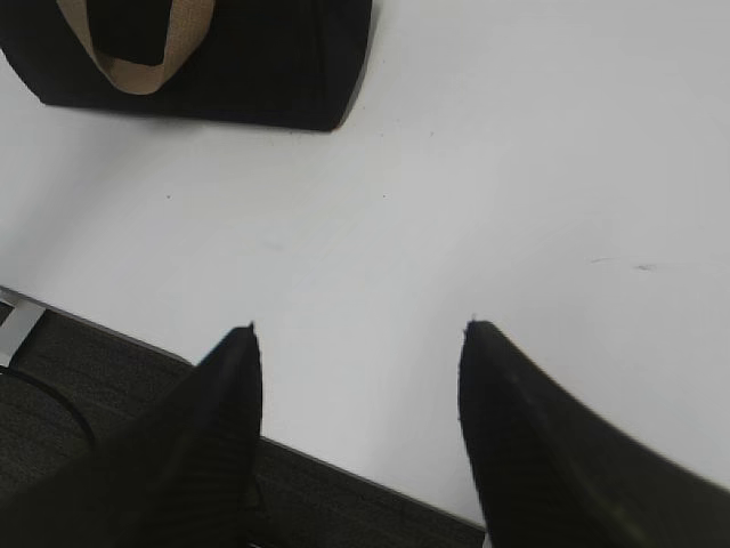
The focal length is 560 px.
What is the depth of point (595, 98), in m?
0.407
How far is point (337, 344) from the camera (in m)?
0.332
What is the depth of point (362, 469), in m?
0.300
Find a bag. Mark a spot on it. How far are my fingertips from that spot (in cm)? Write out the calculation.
Where the fingertips would meet: at (362, 370), depth: about 12.1 cm
Bag: at (254, 62), depth: about 36.7 cm
Forward = object depth - fingertip depth = 36.7 - 12.1 = 24.6 cm
Right of the fingertips: about -7.2 cm
Down from the fingertips: about -15.0 cm
Total distance = sqrt(forward^2 + right^2 + down^2) = sqrt(24.6^2 + (-7.2)^2 + (-15.0)^2) = 29.7 cm
